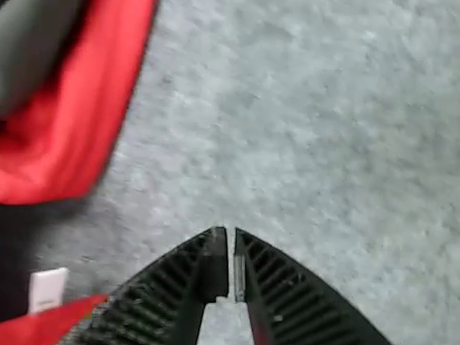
- grip width for the small white tag near (47,284): 1.2 centimetres.
- range to the small white tag near (47,284): 16.4 centimetres.
